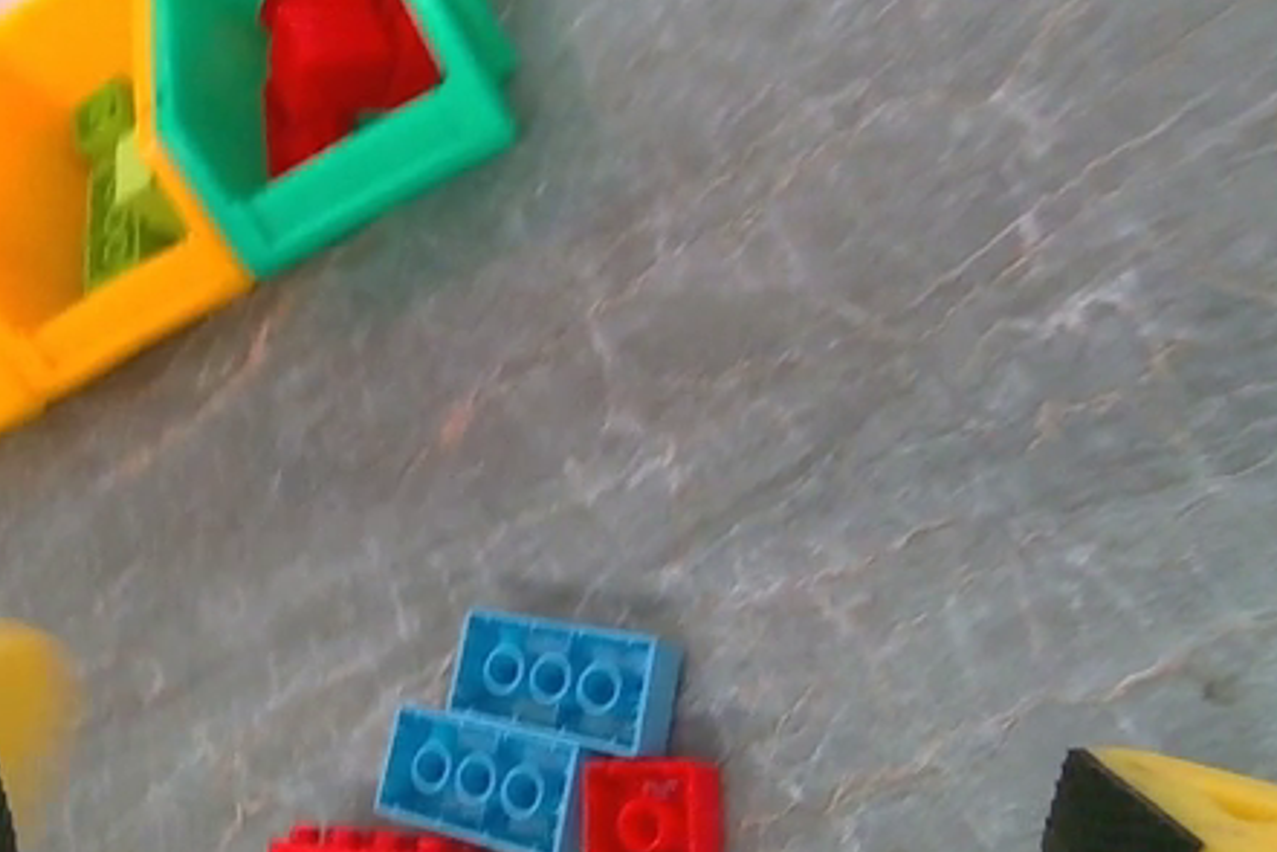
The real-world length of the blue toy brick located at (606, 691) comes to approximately 0.07 m.
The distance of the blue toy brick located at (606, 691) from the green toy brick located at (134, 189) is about 0.27 m.
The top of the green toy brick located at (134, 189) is 0.07 m above the table.
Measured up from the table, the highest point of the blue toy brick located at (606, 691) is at 0.02 m.
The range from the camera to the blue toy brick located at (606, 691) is 0.32 m.
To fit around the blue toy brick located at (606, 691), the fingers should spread 0.03 m.
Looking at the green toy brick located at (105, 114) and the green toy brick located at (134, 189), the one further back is the green toy brick located at (105, 114).
